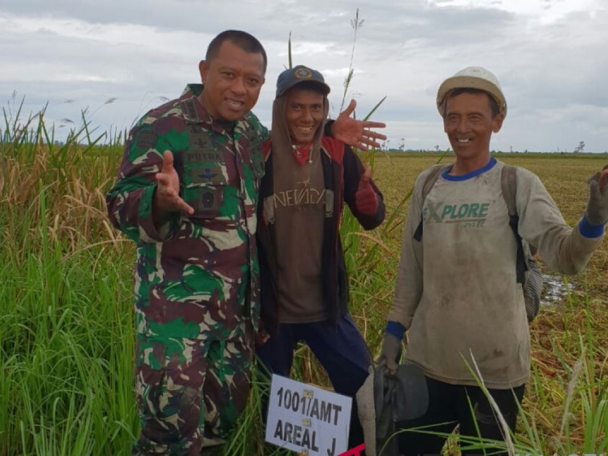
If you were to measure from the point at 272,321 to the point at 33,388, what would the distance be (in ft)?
3.31

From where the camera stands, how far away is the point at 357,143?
7.23ft

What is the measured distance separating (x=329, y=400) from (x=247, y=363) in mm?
310

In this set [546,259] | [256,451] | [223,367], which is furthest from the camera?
[256,451]

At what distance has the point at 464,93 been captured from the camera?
182 cm

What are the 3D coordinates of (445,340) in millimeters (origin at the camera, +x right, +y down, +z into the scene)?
(435, 346, 1849)

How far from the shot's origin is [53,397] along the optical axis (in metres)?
2.45

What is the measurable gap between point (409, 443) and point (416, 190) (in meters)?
0.86

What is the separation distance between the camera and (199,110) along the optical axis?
6.56 feet

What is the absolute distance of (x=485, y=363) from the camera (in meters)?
1.79

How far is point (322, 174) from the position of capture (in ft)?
7.16

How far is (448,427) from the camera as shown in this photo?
204 cm

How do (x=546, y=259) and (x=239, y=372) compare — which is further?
(x=239, y=372)

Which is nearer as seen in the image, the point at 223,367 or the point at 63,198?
the point at 223,367

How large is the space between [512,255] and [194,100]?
1.14m

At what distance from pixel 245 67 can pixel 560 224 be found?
3.59 ft

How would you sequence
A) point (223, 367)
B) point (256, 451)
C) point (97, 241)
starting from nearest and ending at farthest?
1. point (223, 367)
2. point (256, 451)
3. point (97, 241)

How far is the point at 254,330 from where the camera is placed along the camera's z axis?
6.87ft

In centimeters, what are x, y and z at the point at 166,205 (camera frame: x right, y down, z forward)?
(-40, -7, 176)

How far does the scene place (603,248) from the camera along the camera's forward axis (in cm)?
745

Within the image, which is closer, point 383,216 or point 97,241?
point 383,216

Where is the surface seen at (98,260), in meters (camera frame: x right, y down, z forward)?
(-1.18, 0.19, 3.46)

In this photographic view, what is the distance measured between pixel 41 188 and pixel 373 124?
2.27 metres
